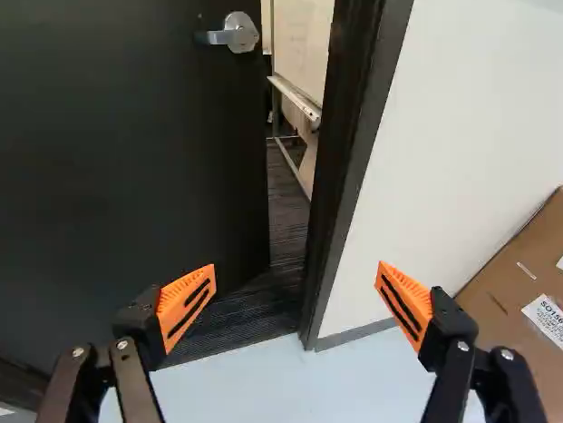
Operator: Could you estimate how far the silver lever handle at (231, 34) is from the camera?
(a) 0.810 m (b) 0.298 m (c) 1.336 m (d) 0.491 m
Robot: d
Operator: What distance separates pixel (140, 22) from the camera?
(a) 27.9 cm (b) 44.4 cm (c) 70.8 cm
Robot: b
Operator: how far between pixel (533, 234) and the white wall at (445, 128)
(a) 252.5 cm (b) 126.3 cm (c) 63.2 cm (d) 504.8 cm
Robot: c
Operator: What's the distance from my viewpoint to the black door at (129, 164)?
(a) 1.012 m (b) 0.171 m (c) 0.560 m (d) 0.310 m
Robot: c
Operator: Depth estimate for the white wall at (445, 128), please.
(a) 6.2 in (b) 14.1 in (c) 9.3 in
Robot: b
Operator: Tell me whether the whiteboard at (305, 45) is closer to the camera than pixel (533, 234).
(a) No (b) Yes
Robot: a
